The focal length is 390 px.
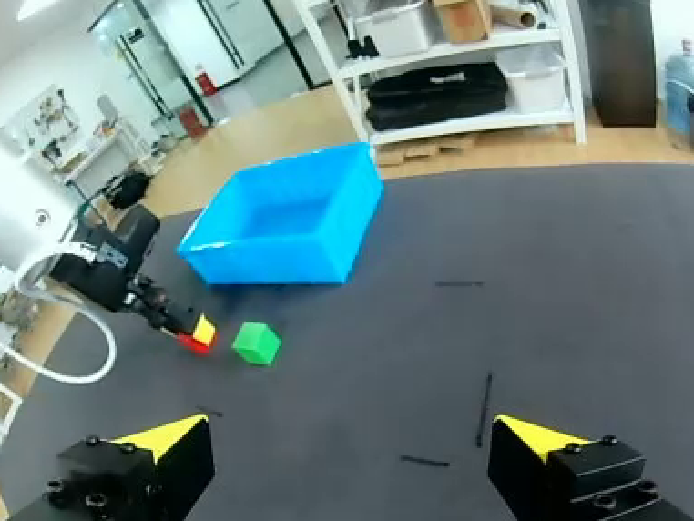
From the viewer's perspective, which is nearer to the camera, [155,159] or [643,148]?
[643,148]

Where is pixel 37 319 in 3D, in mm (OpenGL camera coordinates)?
(-3190, -526, -2980)

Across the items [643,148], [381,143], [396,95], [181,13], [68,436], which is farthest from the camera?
[181,13]

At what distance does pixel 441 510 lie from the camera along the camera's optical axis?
209mm

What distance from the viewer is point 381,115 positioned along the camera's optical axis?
6.113 feet

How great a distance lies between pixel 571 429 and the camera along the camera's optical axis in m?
0.210

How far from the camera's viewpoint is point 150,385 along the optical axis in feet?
1.365

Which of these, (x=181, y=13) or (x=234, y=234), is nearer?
(x=234, y=234)

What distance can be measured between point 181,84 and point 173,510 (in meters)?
4.720

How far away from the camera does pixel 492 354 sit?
10.94 inches

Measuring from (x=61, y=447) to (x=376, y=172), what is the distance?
1.956ft

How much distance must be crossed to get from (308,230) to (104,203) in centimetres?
411.1

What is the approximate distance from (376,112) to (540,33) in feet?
3.004

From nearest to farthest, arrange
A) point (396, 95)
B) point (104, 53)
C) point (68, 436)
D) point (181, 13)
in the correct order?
point (68, 436) < point (396, 95) < point (181, 13) < point (104, 53)

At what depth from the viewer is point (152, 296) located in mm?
350

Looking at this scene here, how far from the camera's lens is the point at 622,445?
0.071 metres

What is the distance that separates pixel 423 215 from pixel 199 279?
327mm

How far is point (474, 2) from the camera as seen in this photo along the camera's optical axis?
121.6 cm

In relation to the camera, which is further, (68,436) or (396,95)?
(396,95)

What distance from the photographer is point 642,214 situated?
301mm

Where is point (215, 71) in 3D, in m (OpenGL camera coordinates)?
(-1.451, 2.097, -3.728)

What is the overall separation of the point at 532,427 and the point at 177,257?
2.057ft

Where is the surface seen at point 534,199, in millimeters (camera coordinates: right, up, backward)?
(201, 69, -378)
